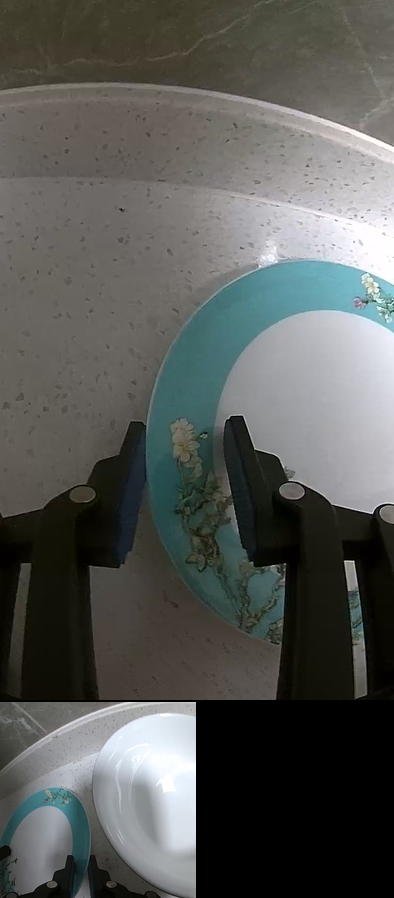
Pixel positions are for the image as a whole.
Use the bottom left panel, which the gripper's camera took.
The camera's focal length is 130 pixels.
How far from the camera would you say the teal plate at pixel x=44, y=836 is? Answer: About 0.162 m.
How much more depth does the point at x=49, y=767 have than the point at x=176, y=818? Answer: About 0.104 m.
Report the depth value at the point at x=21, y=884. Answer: About 0.137 m.
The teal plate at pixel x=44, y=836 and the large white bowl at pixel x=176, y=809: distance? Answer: About 0.166 m.
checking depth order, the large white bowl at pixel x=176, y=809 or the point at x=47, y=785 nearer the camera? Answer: The large white bowl at pixel x=176, y=809.
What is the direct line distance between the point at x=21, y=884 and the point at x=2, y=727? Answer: About 0.241 m.
